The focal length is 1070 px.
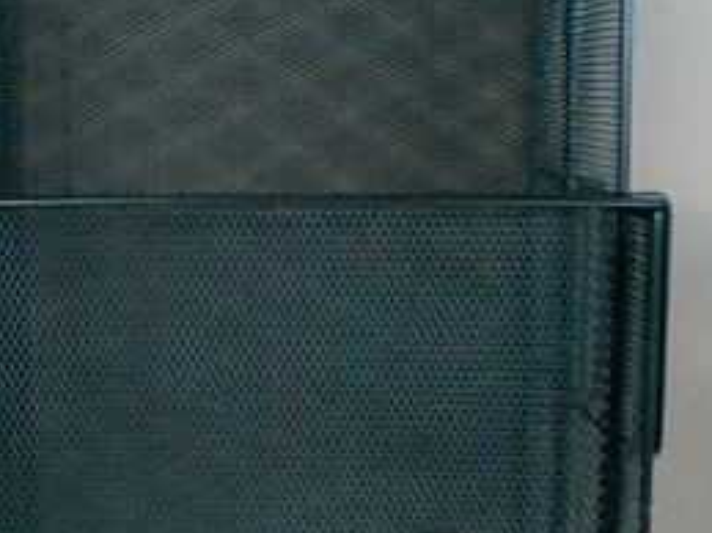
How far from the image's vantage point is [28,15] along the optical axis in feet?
1.525

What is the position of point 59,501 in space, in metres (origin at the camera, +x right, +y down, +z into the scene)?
(-0.140, 0.111, 0.495)

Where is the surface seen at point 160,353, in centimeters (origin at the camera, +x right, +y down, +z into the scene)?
(-9.0, 4.0, 48.7)

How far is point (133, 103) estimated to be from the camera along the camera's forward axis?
0.477 m

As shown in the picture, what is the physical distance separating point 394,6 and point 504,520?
0.237 meters

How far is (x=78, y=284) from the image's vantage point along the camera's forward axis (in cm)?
48.2

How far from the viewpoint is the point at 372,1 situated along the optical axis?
478mm

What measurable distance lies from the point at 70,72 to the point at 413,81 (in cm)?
15.7

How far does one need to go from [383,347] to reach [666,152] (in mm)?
155

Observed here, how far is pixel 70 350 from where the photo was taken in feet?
1.587

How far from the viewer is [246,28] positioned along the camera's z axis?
47.5cm

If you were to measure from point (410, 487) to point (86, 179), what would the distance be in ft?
0.671

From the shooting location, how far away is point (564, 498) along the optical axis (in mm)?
457

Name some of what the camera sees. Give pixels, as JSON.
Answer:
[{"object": "mesh basket", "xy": [268, 306]}]

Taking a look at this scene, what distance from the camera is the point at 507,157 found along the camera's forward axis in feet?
1.628
